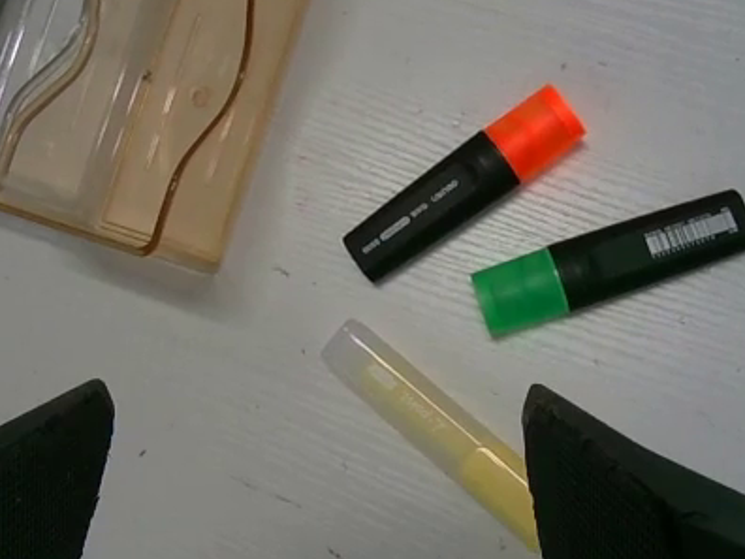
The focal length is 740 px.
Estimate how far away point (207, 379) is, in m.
0.33
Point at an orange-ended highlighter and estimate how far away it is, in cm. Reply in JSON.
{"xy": [523, 142], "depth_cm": 28.9}
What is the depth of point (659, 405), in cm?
28.0
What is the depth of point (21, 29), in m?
0.37
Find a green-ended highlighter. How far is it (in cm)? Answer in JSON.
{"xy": [595, 268], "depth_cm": 27.7}
